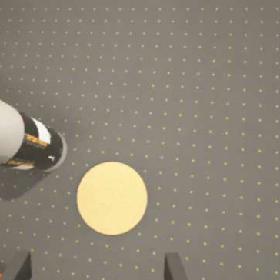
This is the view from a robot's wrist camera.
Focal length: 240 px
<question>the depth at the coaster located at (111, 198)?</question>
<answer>Around 31.4 centimeters.</answer>
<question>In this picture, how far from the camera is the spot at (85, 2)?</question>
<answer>Roughly 37.4 centimeters.</answer>
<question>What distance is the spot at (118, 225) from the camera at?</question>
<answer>The spot at (118, 225) sits about 30.8 centimeters away.</answer>
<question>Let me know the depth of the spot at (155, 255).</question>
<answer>It's 30.3 centimeters away.</answer>
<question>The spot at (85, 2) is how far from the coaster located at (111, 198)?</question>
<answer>roughly 30.4 centimeters</answer>
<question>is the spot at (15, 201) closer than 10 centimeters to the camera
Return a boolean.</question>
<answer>false</answer>
